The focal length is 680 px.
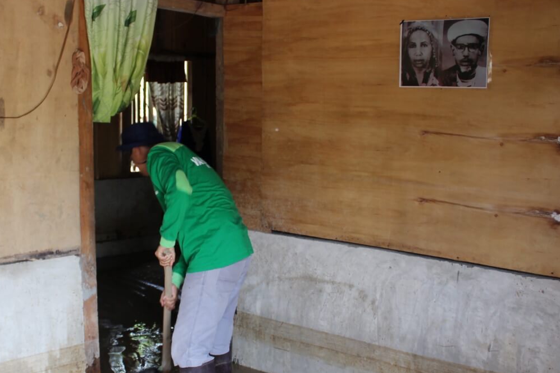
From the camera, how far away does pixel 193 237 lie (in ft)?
12.3

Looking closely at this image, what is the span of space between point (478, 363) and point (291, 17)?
2488 millimetres

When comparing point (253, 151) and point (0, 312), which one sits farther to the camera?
point (253, 151)

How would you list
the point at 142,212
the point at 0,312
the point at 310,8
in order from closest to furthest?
the point at 0,312 < the point at 310,8 < the point at 142,212

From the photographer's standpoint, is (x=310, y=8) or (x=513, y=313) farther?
(x=310, y=8)

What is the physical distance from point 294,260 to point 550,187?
5.66ft

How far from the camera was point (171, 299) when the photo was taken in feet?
12.8

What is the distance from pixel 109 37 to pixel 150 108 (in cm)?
625

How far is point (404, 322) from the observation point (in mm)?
4194

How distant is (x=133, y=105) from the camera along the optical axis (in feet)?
33.0

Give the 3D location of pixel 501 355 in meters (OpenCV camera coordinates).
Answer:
(1.23, 0.94, 3.84)

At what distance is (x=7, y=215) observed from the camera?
376 centimetres

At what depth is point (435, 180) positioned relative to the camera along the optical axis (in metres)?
4.09

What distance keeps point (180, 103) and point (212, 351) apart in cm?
696

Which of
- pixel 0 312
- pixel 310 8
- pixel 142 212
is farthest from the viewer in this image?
pixel 142 212

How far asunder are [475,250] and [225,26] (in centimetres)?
240

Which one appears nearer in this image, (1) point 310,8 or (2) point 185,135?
(1) point 310,8

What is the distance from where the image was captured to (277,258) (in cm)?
478

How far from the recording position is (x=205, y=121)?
10685 millimetres

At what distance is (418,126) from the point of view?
4.13m

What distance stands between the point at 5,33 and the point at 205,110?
719cm

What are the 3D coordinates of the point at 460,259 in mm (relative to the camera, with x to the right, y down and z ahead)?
(1045, 426, 4014)

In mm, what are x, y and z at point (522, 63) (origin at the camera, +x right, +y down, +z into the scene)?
(1291, -655, 3768)
